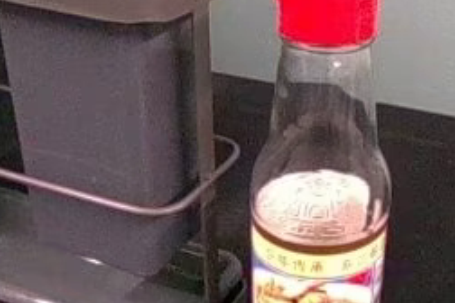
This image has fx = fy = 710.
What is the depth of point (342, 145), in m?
0.22
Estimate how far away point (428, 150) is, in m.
0.46
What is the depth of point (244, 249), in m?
0.38
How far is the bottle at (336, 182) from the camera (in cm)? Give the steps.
Physical span ≈ 4.6 cm
Edges: (251, 182), (390, 182)
Span in the image = 390 − 251 = 139 px
Distance = focal length × physical span ÷ span in the image = 710 × 4.6 ÷ 139 = 23.5 cm
